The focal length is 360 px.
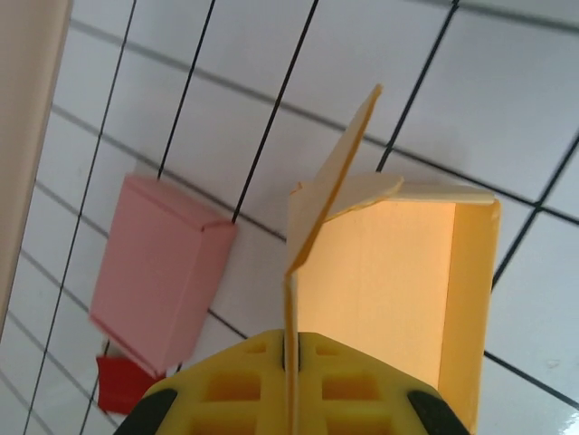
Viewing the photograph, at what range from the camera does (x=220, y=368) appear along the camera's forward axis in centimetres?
7.1

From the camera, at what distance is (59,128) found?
42.7cm

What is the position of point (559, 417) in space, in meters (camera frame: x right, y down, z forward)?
(0.168, 0.122, 0.220)

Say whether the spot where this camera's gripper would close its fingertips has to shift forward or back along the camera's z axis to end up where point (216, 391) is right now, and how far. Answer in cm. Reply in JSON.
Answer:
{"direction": "back", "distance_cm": 2.5}

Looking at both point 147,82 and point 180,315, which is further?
point 147,82

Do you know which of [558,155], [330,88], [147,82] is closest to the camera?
[558,155]

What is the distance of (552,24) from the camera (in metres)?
0.211

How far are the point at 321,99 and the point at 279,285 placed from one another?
0.156 metres

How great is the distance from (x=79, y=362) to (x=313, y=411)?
1.587 ft

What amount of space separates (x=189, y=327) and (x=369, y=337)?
16.9 cm

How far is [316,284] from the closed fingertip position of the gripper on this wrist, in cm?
14.3

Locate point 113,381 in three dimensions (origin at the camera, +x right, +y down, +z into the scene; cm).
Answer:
(-18.9, 17.5, 38.5)

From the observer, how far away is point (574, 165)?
0.689ft

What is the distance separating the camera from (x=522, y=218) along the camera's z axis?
0.223m

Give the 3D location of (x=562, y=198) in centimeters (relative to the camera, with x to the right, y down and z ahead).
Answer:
(16.5, -1.2, 21.3)

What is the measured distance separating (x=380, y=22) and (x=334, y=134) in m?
0.085

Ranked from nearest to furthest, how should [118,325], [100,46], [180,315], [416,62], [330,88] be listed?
1. [416,62]
2. [330,88]
3. [180,315]
4. [118,325]
5. [100,46]

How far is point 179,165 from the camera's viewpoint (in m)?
0.347

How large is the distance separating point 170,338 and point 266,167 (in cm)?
17.0

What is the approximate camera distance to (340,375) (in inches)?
2.73

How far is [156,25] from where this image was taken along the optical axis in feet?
1.149

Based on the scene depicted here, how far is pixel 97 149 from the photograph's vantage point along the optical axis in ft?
1.310

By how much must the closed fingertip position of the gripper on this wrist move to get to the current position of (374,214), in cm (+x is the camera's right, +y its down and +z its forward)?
(5.5, -3.8, 13.9)

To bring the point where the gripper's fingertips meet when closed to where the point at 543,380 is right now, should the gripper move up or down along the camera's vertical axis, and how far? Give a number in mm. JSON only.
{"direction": "down", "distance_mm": 67}

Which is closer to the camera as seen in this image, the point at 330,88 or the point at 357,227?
the point at 357,227

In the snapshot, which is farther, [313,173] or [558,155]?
[313,173]

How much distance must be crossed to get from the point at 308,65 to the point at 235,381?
0.861 ft
